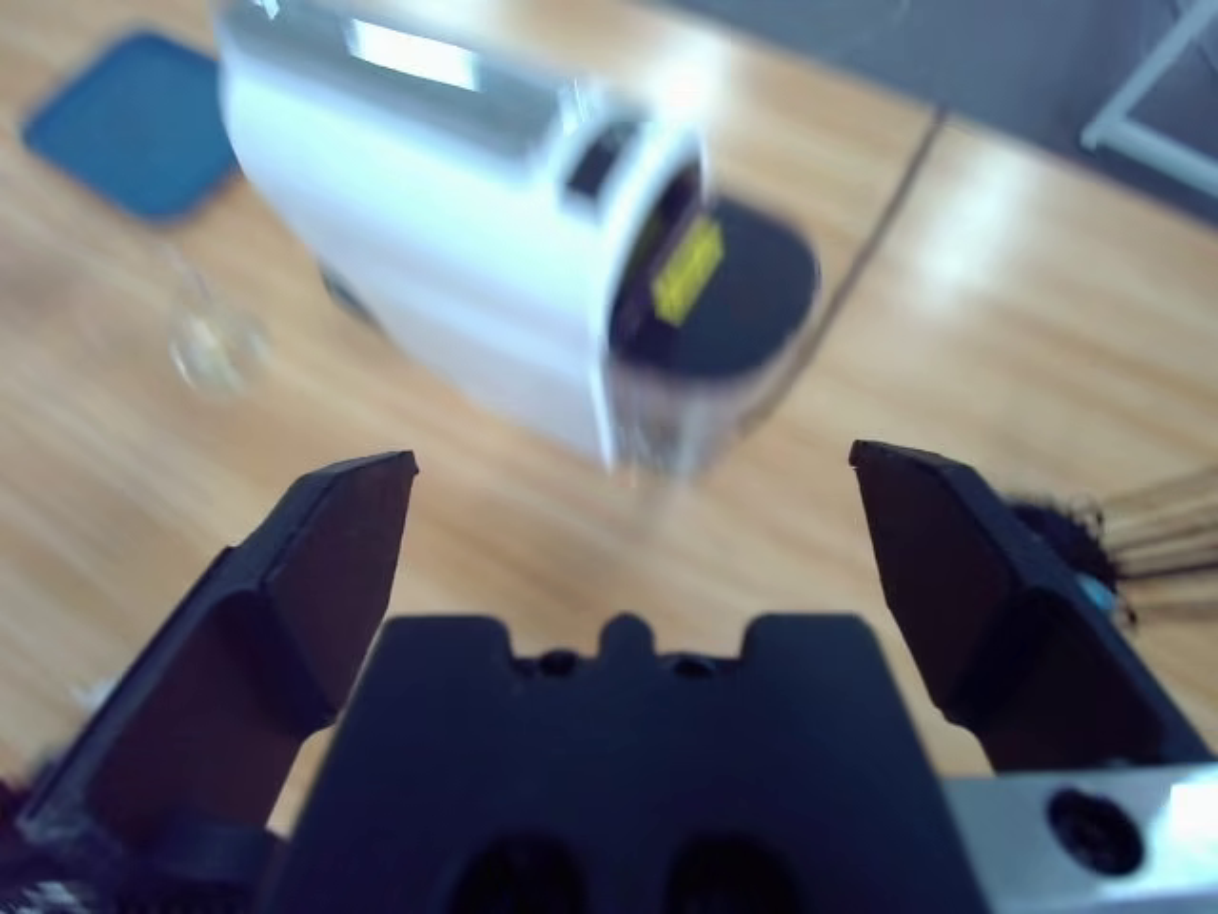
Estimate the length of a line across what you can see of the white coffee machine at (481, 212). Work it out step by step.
Real span ≈ 27.1 cm
Edge pixels: (222, 83), (792, 368)
Apparent span = √((792 - 222)² + (368 - 83)²) = 637 px
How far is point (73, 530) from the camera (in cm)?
39.3
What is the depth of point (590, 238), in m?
0.203
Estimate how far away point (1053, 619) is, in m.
0.068
